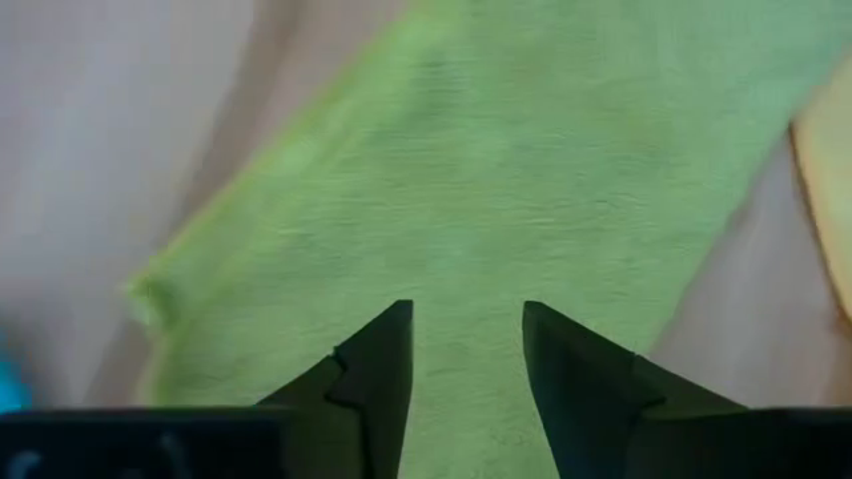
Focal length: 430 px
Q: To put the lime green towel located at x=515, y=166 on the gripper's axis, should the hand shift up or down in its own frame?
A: up
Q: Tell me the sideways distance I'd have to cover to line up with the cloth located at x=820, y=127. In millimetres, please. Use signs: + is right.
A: 165
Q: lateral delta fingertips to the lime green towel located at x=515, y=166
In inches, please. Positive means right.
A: 0.9
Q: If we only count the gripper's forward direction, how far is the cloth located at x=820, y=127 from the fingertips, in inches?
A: 4.0
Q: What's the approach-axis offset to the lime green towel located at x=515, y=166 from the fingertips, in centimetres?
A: 6.8
